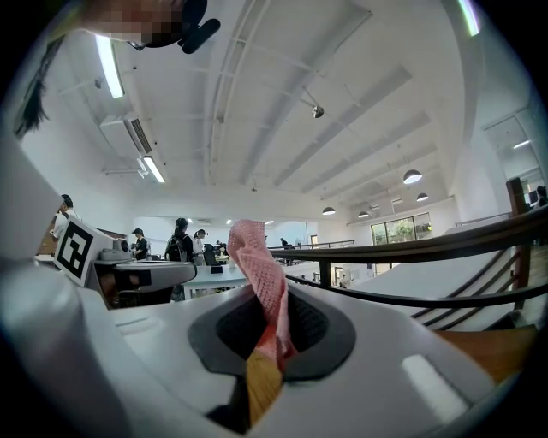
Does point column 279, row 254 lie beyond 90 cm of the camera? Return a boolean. true
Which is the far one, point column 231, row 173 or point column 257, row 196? point column 257, row 196
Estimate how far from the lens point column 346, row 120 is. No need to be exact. 247 cm
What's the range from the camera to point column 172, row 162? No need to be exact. 308 cm
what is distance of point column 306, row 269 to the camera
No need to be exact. 566 cm
